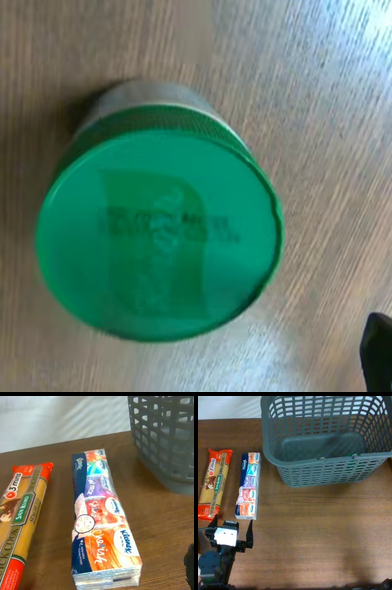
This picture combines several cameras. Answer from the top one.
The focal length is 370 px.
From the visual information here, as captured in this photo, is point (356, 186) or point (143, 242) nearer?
point (143, 242)

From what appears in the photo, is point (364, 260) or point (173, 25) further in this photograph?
point (364, 260)

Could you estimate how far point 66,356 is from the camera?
21.9cm

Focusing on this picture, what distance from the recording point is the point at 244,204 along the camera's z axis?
0.096m

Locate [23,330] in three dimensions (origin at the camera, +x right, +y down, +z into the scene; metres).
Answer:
(-0.099, 0.077, 0.206)

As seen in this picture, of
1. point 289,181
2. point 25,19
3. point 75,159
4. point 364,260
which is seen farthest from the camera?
point 364,260

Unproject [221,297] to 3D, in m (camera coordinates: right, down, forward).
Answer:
(0.007, 0.029, 0.108)

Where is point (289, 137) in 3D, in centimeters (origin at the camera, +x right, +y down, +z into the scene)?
(4.4, -2.8, 18.0)

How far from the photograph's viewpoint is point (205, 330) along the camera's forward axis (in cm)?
11.2

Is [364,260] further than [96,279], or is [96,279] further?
[364,260]

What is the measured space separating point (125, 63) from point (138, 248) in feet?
0.299

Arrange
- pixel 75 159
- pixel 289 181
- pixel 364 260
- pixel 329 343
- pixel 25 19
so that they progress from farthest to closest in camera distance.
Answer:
pixel 329 343, pixel 364 260, pixel 289 181, pixel 25 19, pixel 75 159

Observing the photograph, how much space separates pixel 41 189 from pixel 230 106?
0.314 ft

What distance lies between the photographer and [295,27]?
0.159m

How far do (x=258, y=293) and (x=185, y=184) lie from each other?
0.132 ft

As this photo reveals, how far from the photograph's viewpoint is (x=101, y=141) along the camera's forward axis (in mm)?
84

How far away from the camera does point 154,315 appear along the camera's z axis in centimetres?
10.7

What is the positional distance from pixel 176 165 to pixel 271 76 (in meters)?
0.097

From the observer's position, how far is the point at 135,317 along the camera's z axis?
107 millimetres

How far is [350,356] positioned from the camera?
0.255 m

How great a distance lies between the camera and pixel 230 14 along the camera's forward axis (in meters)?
0.153

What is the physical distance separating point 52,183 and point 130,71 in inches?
3.34

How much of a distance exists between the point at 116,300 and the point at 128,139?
4.7 cm
